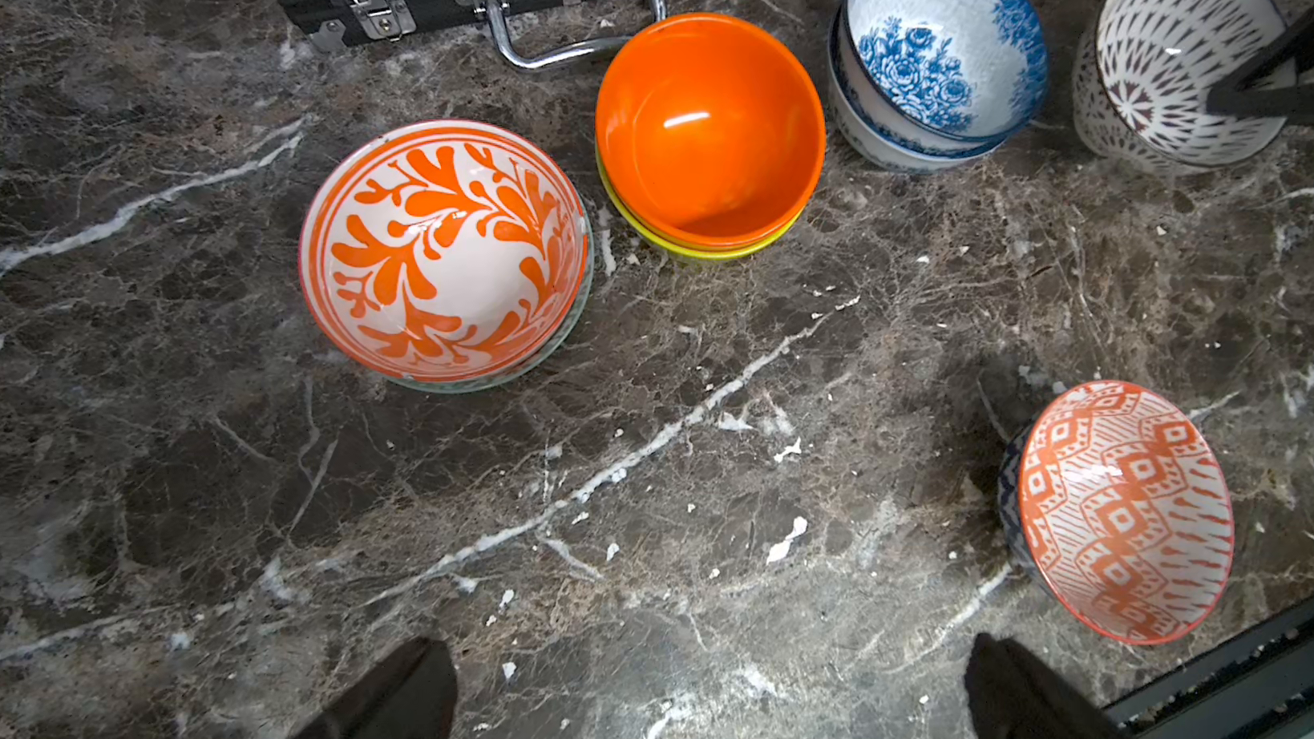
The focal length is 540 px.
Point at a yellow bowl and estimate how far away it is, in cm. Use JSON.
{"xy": [672, 247], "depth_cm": 25.8}
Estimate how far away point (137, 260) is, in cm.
27.3
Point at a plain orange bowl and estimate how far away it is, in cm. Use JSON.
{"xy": [709, 114], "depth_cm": 29.2}
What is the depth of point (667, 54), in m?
0.267
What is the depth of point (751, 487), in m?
0.293
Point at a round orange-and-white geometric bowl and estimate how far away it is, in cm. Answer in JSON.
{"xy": [447, 224], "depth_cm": 26.8}
